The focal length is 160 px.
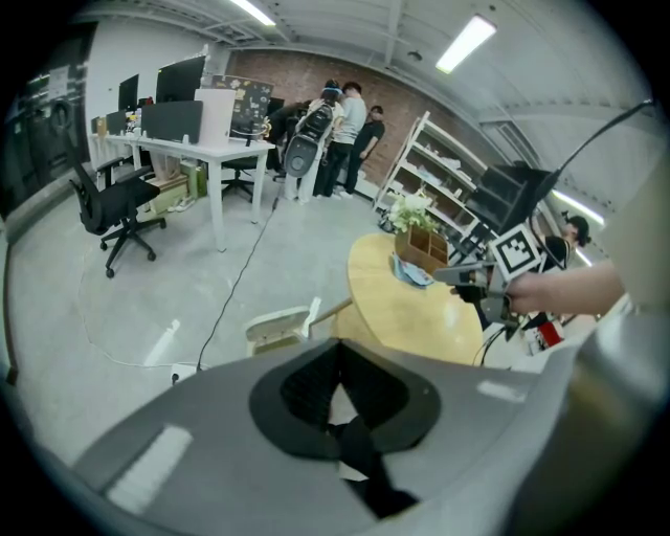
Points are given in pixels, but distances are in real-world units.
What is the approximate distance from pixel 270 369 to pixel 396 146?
377.3 centimetres

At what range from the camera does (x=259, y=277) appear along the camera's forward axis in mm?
1083

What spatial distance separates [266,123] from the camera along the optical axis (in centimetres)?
89.2

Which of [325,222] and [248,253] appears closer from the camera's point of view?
[248,253]

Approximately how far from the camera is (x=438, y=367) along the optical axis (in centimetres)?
6.1

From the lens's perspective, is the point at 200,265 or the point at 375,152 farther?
the point at 375,152

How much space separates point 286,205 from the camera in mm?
1924

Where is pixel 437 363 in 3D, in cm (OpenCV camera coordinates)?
(5.3, 5.4, 6.5)

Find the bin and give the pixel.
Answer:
[277, 327]

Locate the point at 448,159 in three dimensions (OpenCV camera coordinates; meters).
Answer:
(2.048, -1.834, 2.218)

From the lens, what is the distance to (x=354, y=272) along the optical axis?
0.43 meters

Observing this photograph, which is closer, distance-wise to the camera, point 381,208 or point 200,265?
point 200,265

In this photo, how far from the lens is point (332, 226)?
197.5 cm

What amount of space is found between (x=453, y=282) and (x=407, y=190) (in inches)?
129.31

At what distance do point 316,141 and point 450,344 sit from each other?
76.01 inches

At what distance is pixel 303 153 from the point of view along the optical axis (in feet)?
4.88

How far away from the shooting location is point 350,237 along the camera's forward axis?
1.96m

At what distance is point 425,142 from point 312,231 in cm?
294.1
